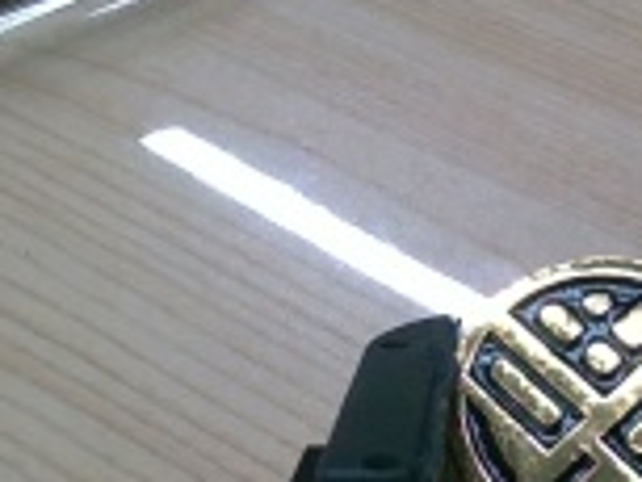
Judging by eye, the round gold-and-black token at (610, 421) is 82 mm from the camera.
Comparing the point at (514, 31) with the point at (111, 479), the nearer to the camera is the point at (111, 479).
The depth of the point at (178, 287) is 147 mm.
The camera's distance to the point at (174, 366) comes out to 139 mm.
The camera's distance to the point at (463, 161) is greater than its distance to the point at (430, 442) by 71 mm.
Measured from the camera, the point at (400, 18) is 168 mm away.
